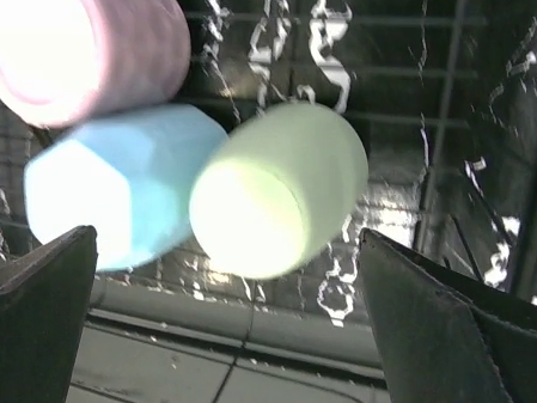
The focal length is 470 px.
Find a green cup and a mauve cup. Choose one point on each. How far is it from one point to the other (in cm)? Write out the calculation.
Green cup: pixel (276, 193), depth ≈ 18.1 cm
Mauve cup: pixel (83, 38), depth ≈ 21.7 cm
Offset in the image plane ≈ 11.2 cm
Depth offset = 21.7 - 18.1 = 3.6 cm
Distance = √(offset in the image plane² + depth offset²) = √(11.2² + 3.6²) = 11.8 cm
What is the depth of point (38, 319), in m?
0.11
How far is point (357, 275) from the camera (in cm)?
31.3
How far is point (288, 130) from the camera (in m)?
0.21
